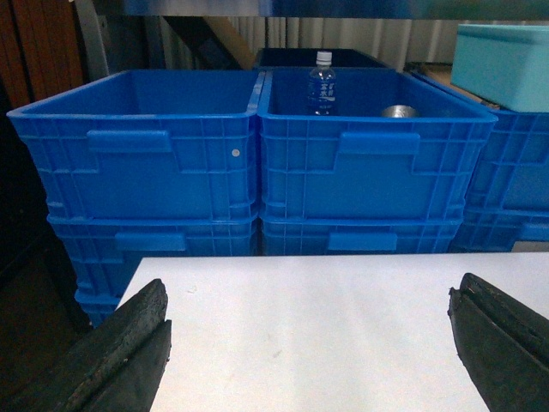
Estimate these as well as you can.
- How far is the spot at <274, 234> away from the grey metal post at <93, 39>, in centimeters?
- about 55.8 cm
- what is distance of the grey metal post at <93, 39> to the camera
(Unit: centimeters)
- about 69.5 cm
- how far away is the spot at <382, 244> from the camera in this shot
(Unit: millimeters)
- about 525 mm
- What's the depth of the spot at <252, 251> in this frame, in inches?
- about 21.5 in
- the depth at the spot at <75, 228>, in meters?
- about 0.511 m
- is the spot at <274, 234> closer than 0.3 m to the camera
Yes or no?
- no
